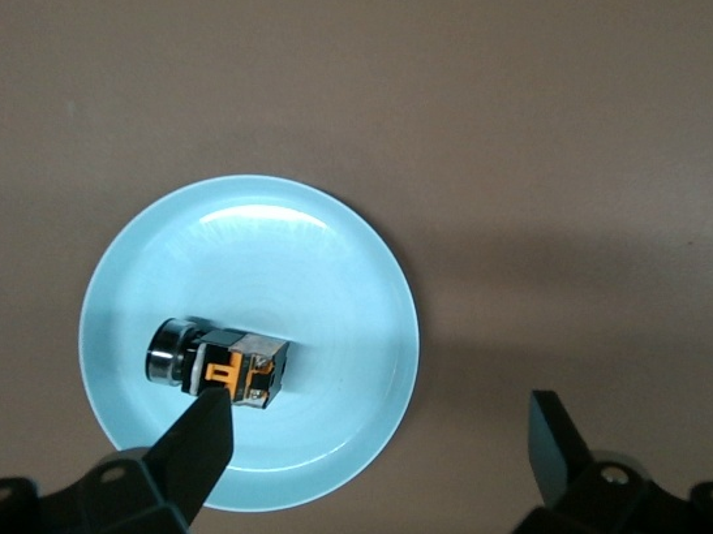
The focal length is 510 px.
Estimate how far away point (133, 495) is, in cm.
9.6
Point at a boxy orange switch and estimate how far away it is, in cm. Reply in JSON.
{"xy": [227, 365], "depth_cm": 25.8}
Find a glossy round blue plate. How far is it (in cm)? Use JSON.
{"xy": [331, 261], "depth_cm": 28.7}
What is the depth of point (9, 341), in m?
0.291
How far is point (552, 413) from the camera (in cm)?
13.4
